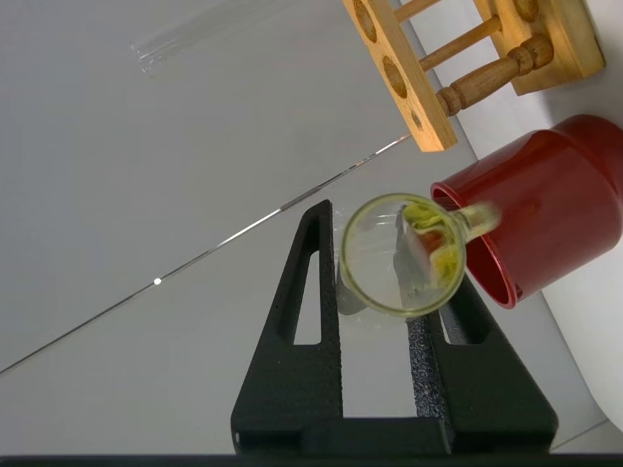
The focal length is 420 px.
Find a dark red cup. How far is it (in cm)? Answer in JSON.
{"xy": [566, 180], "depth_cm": 20.4}
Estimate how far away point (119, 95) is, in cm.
38.5
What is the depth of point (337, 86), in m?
0.401
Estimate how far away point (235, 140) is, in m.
0.401
